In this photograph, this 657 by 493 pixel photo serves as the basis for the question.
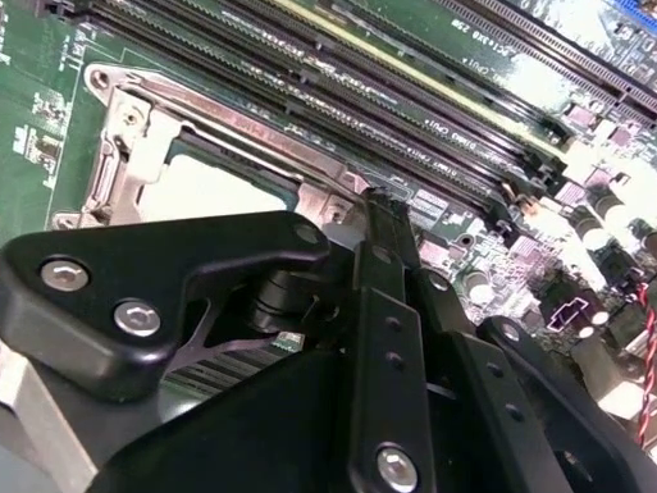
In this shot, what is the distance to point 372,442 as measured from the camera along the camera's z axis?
0.218 ft

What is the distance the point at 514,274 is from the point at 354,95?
0.282ft

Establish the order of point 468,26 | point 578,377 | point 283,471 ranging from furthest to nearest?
point 578,377 → point 468,26 → point 283,471

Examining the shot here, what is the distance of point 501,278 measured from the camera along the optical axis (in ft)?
0.59

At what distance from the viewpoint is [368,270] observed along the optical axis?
0.12m

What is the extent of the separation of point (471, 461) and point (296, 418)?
2.9 cm

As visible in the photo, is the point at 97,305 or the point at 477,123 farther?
the point at 477,123

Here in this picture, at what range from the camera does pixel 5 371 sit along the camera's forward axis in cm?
7.6

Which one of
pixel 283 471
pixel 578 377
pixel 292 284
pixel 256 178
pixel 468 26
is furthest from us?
pixel 578 377

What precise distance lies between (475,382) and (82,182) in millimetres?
143

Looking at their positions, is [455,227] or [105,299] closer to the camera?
[105,299]

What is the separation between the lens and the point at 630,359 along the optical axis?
0.573 feet

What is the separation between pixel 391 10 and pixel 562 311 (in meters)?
0.11

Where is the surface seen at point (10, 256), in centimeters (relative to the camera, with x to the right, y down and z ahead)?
(-4.5, 0.1, 7.2)

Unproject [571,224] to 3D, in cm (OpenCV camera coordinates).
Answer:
(8.1, -0.7, 16.7)

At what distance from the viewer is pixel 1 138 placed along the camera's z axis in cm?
16.4

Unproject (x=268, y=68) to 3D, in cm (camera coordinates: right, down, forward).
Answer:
(-1.7, -5.0, 14.4)

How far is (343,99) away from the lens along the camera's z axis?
0.15 metres

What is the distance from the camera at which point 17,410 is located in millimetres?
78

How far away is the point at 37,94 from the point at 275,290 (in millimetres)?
106

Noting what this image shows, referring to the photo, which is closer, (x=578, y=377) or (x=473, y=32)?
(x=473, y=32)

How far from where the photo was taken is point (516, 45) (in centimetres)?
13.7

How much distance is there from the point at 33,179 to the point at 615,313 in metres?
0.21
